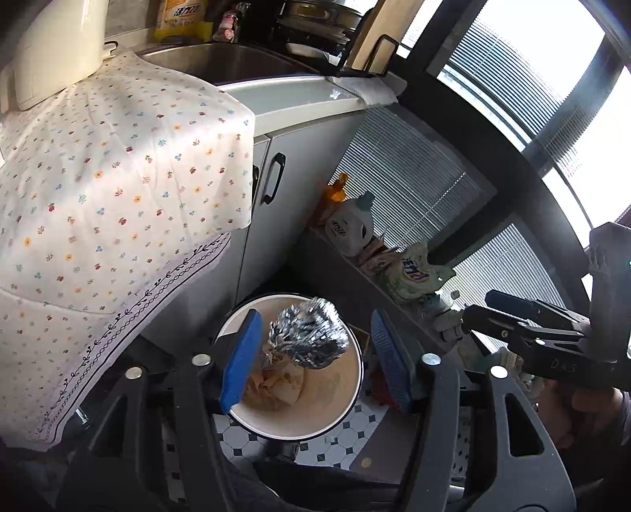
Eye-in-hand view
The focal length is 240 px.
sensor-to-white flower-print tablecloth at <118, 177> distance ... 15 centimeters
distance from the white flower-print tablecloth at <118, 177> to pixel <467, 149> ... 74 centimeters
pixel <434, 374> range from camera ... 8 centimeters
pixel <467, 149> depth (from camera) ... 54 centimeters
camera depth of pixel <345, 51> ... 36 centimeters
